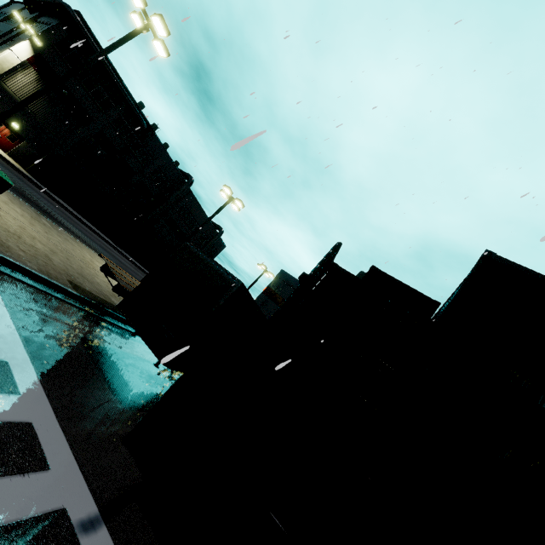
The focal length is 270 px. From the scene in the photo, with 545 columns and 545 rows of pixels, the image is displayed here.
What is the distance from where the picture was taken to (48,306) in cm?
775

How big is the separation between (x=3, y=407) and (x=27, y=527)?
1.78 metres

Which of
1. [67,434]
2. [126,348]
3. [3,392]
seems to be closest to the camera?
[3,392]

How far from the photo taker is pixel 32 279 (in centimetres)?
821

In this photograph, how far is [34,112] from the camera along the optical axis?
93.1ft

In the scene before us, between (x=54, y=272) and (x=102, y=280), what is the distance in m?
4.99

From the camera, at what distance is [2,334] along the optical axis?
5223mm

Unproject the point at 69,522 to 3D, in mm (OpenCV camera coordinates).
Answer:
(-2483, 3056, 3332)

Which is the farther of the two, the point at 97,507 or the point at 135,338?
the point at 135,338

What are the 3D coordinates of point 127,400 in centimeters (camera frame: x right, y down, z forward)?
(-363, 320, 680)

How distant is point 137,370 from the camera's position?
8.84 metres

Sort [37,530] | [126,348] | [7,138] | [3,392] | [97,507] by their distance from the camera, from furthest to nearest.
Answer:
[7,138] > [126,348] > [3,392] > [97,507] > [37,530]

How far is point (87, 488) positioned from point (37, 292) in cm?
636

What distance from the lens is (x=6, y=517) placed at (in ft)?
9.46

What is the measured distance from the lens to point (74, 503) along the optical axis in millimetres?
3574

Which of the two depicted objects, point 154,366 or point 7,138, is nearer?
point 154,366

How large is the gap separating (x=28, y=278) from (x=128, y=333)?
421cm

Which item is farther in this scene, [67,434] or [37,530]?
[67,434]

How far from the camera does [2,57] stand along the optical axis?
980 inches

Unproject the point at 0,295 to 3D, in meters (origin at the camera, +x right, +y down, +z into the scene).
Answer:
(-6.29, 0.52, 6.30)

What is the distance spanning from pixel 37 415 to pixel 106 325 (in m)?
6.26

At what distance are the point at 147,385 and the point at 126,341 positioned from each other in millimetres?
2580

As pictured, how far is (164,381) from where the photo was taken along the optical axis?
9930mm
